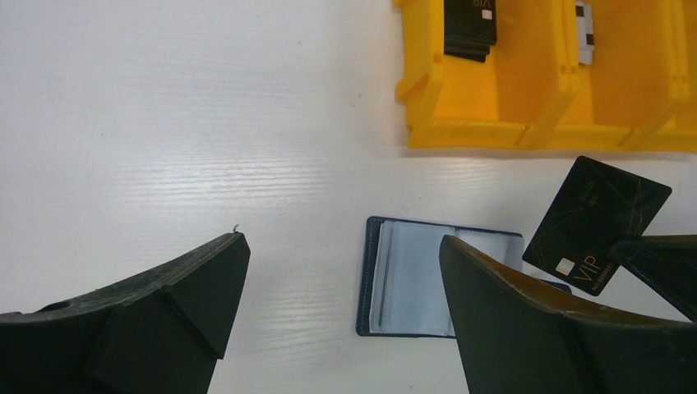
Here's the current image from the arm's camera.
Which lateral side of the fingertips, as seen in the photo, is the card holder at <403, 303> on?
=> Right.
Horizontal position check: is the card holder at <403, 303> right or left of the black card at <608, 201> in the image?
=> Left.
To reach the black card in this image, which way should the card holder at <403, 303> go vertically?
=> Up.
